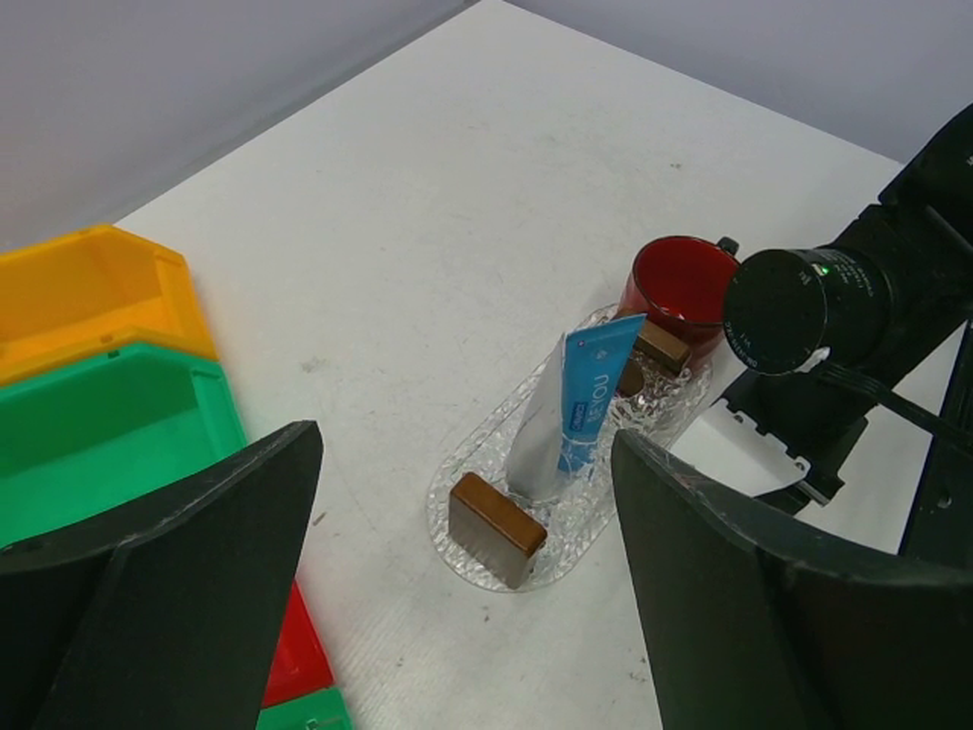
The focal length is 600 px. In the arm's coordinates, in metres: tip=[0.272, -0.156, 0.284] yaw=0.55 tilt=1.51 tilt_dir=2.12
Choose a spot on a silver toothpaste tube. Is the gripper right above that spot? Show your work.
Silver toothpaste tube: at (537, 440)
Spot straight below the gripper: (452, 654)
Error right in the image: about 0.039 m
Error up in the image: about 0.079 m
Image right, in the arm's axes = (cos(yaw), sin(yaw)) = (cos(0.55), sin(0.55)) = (0.853, 0.523)
Image up, in the arm's axes = (-sin(yaw), cos(yaw)) = (-0.523, 0.853)
Move = error right * image right + error up * image up = 0.039 * (0.853, 0.523) + 0.079 * (-0.523, 0.853) = (-0.008, 0.088) m
Goal = tip + move = (0.272, -0.156) + (-0.008, 0.088) = (0.264, -0.068) m
Length of the move = sqrt((-0.008)^2 + 0.088^2) = 0.088 m
Lined up (within 0.02 m)? 0.088 >= 0.02, so no
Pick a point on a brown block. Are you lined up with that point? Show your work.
Brown block: at (494, 528)
Spot straight below the gripper: (452, 654)
Error right in the image: about 0.021 m
Error up in the image: about 0.051 m
Image right, in the arm's axes = (cos(yaw), sin(yaw)) = (cos(0.55), sin(0.55)) = (0.853, 0.523)
Image up, in the arm's axes = (-sin(yaw), cos(yaw)) = (-0.523, 0.853)
Move = error right * image right + error up * image up = 0.021 * (0.853, 0.523) + 0.051 * (-0.523, 0.853) = (-0.009, 0.054) m
Goal = tip + move = (0.272, -0.156) + (-0.009, 0.054) = (0.263, -0.102) m
Length of the move = sqrt((-0.009)^2 + 0.054^2) = 0.055 m
Lined up (within 0.02 m)? 0.055 >= 0.02, so no
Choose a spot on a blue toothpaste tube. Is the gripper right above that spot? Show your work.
Blue toothpaste tube: at (590, 396)
Spot straight below the gripper: (452, 654)
Error right in the image: about 0.074 m
Error up in the image: about 0.118 m
Image right, in the arm's axes = (cos(yaw), sin(yaw)) = (cos(0.55), sin(0.55)) = (0.853, 0.523)
Image up, in the arm's axes = (-sin(yaw), cos(yaw)) = (-0.523, 0.853)
Move = error right * image right + error up * image up = 0.074 * (0.853, 0.523) + 0.118 * (-0.523, 0.853) = (0.001, 0.139) m
Goal = tip + move = (0.272, -0.156) + (0.001, 0.139) = (0.273, -0.017) m
Length of the move = sqrt(0.001^2 + 0.139^2) = 0.139 m
Lined up (within 0.02 m)? 0.139 >= 0.02, so no
